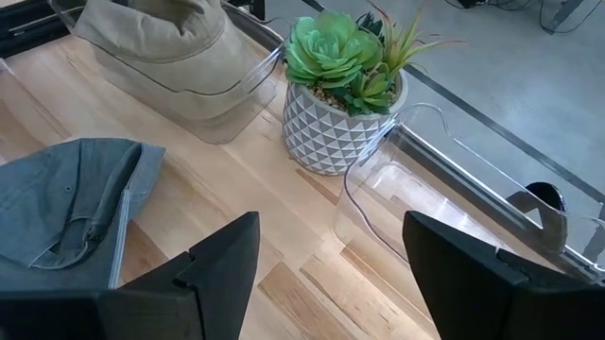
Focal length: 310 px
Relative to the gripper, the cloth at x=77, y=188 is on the left.
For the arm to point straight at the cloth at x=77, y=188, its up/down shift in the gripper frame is 3.2 inches down.
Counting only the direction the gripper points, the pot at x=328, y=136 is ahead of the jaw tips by 9.1 inches.
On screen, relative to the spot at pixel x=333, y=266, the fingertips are higher.
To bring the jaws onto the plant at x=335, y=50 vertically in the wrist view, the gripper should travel 2.4 inches up.
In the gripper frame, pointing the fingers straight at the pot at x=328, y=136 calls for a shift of 0.5 inches right and 1.0 inches down.
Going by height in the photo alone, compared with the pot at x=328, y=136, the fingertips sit lower.
